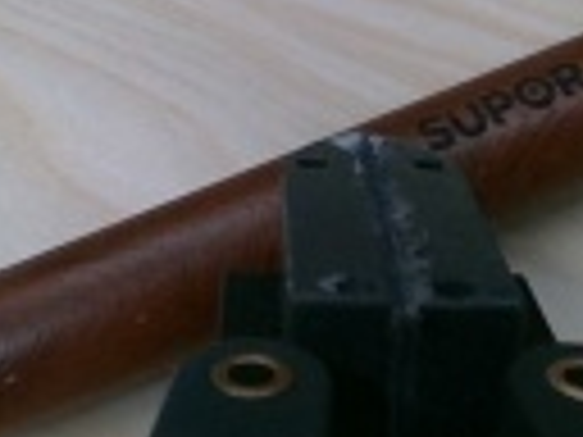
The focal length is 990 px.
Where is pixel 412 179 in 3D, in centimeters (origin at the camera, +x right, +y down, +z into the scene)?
(1.1, -0.4, 8.8)

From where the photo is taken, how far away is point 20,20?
0.497 feet

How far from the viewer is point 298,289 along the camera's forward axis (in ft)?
0.245

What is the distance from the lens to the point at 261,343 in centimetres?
7.3

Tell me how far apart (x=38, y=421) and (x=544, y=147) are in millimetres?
60

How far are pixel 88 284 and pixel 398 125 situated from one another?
0.035 meters

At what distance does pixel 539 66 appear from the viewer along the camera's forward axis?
0.336 feet

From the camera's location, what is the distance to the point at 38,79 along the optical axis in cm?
14.5

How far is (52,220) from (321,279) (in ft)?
0.219

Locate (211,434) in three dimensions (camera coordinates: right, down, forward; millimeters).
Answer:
(-5, 14, 64)

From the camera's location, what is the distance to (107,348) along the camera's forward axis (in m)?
0.096

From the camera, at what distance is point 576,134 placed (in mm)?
98

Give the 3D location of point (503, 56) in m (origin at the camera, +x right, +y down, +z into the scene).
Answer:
(0.031, -0.023, 0.143)

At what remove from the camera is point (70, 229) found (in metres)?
0.132

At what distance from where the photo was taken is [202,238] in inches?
3.70

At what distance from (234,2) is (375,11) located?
0.071ft
